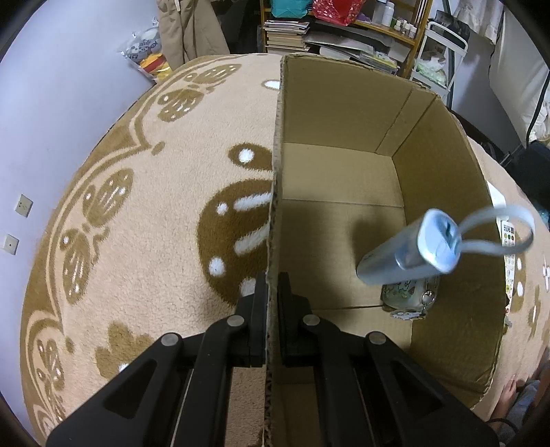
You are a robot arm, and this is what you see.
How much more remote from the camera is the surface at (203, 210) than the small printed tin at (407, 297) (mm)? Return JSON. -> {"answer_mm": 70}
Find a cardboard box. Give the pixel, then the depth in mm. Return JSON. -> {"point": [330, 113], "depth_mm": 173}
How far are the surface at (208, 167) and the surface at (200, 187) from each other (mm)? Return JSON. -> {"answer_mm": 25}
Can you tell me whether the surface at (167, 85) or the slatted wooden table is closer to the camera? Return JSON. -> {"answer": null}
i need the depth for the surface at (437, 336)
Use mm. Return JSON. -> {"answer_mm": 119}
